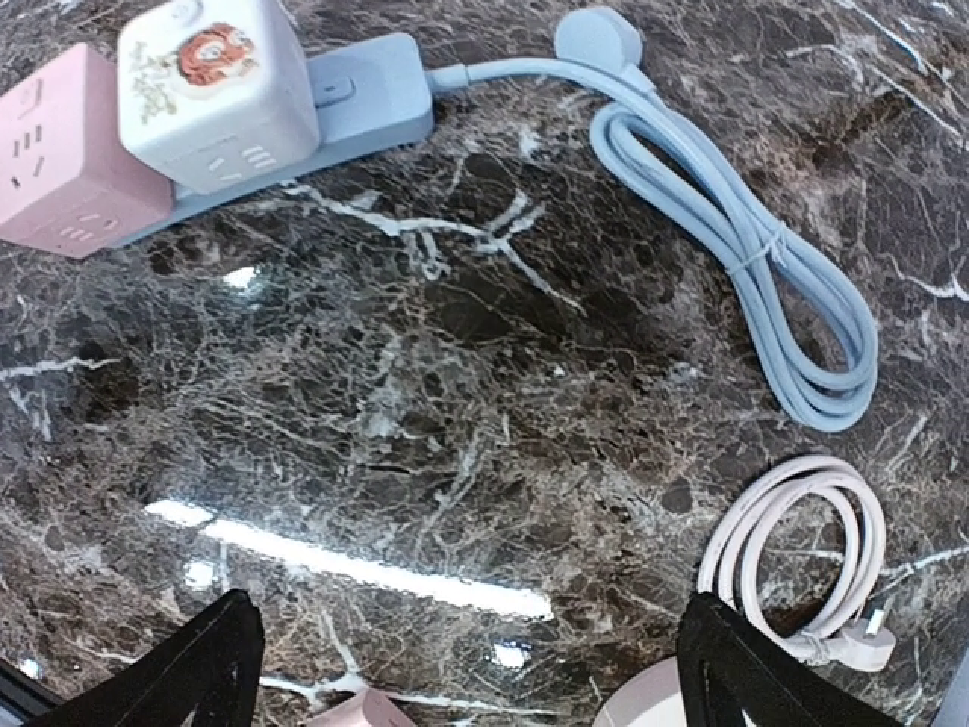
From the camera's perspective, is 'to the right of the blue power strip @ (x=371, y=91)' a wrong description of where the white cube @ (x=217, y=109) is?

Yes.

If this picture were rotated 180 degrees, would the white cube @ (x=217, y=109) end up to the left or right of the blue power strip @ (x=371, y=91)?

Right.

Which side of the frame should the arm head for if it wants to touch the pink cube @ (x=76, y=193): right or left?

Left.

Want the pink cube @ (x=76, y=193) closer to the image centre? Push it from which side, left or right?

Left.

